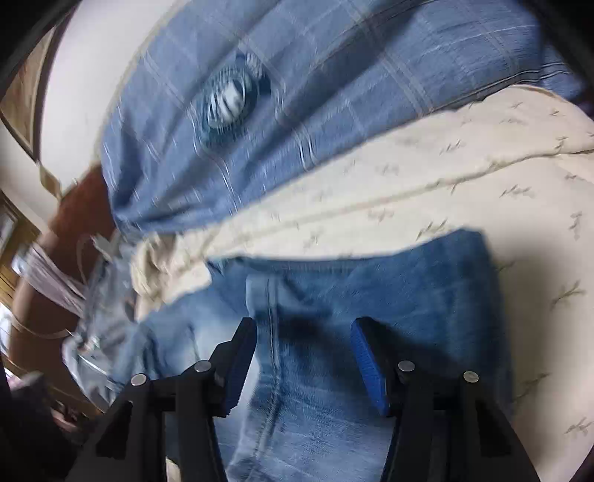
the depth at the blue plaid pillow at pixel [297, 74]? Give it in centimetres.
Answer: 22.0 centimetres.
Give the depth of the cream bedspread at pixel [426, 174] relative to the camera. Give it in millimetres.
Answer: 159 millimetres.
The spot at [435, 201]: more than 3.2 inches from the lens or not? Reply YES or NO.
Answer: YES.
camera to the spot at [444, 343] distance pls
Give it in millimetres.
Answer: 92 millimetres.
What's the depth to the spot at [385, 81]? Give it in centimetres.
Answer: 18.9 centimetres.
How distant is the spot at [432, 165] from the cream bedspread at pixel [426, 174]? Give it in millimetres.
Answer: 11 millimetres.
